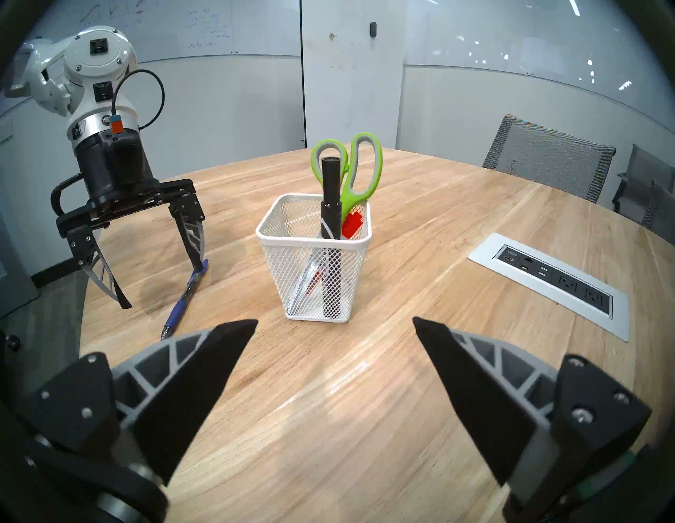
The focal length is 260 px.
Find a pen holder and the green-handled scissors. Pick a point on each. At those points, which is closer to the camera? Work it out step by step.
Pen holder: pixel (315, 271), depth ≈ 22.2 cm
Green-handled scissors: pixel (350, 198), depth ≈ 25.8 cm
Depths: 22.2 < 25.8
Closer to the camera: pen holder
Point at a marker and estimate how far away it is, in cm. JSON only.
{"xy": [179, 309], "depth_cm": 27.1}
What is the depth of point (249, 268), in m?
0.35
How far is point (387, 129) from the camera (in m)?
2.63
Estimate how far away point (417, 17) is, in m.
2.12
